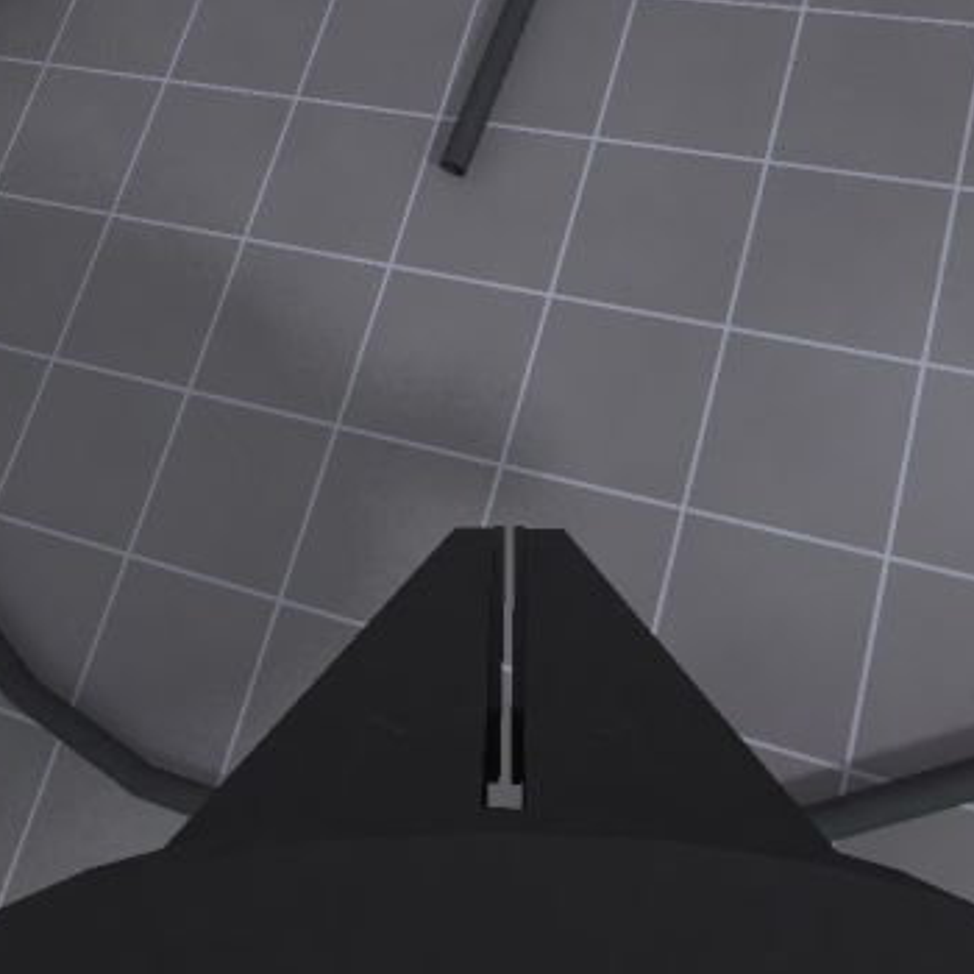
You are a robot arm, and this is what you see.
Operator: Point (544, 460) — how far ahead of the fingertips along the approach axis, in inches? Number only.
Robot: 2.6
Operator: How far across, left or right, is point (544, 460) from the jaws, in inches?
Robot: 0.2 right
